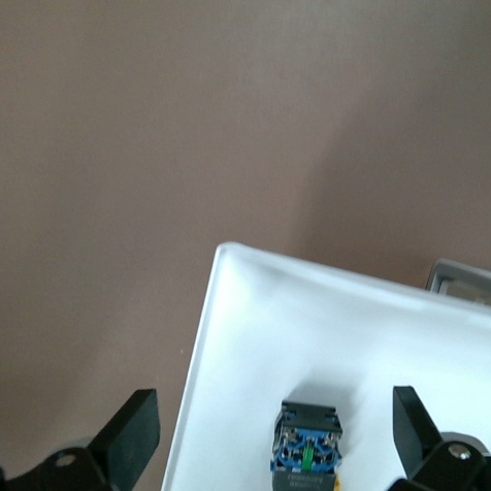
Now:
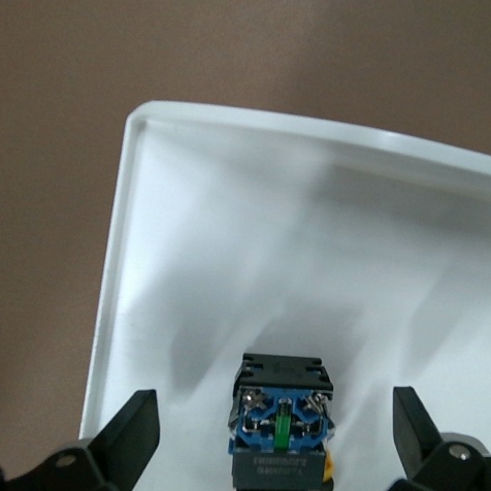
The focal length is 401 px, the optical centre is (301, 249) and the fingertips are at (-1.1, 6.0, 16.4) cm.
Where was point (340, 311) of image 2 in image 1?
[350, 377]
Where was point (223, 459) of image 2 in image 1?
[265, 474]
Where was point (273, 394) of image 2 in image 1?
[302, 433]
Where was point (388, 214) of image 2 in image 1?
[384, 317]
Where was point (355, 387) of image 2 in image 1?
[357, 430]
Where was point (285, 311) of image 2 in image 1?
[311, 375]
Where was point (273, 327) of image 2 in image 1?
[303, 386]
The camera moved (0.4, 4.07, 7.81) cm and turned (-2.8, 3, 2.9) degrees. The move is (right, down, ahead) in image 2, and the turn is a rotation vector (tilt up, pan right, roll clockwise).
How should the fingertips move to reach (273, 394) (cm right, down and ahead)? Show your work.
Match in image 1: (302, 433)
Lens distortion: small, but the point shifts too little to triangulate reliably
Depth by eye ≈ 13.9 cm
Right of the camera = (x - centre x) * depth / focal length = (273 - 301) * 13.9 / 401 = -1.0 cm
Down from the camera = (y - centre y) * depth / focal length = (394 - 249) * 13.9 / 401 = 5.0 cm
Offset = (right, down, depth) - fingertips = (-1.0, 5.0, 13.9) - (-1.1, 6.0, 16.4) = (0.1, -1.0, -2.5) cm
Between the fingers? maybe
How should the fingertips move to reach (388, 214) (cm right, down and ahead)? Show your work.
Match in image 1: (384, 317)
Lens distortion: small
Without the rotation = (384, 317) rotated by (2.8, -3, -2.9) degrees = (365, 293)
Shift in y = 293 - 214 = 79 px
Pixels from centre = 293 - 249 = 44 px
Depth = (focal length * move down - pixels from centre * move ahead) / shift = (401 * 4.07 - 44 * 7.81) / 79 = (1632.07 - 343.64) / 79 = 1288.43 / 79 = 16.3 cm
Right of the camera = (x - centre x) * depth / focal length = (388 - 301) * 16.3 / 401 = 3.5 cm
Down from the camera = (y - centre y) * depth / focal length = (214 - 249) * 16.3 / 401 = -1.4 cm
Offset = (right, down, depth) - fingertips = (3.5, -1.4, 16.3) - (-1.1, 6.0, 16.4) = (4.6, -7.4, -0.1) cm
Between the fingers? no
